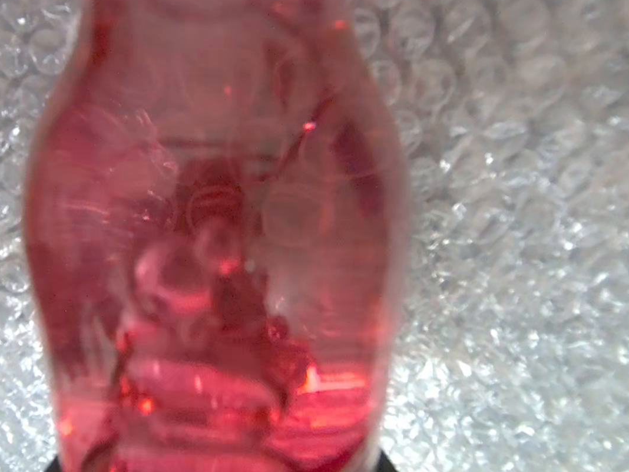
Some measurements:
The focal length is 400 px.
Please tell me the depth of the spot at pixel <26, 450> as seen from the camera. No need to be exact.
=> 13 cm
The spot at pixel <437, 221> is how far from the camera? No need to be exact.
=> 11 cm
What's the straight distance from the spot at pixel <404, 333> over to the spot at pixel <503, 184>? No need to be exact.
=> 4 cm
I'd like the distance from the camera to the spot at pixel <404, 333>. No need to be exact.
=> 12 cm
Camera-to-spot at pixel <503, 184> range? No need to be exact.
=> 10 cm
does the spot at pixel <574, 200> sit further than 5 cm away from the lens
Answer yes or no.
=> yes
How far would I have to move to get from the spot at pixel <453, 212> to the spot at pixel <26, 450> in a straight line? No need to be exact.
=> 16 cm
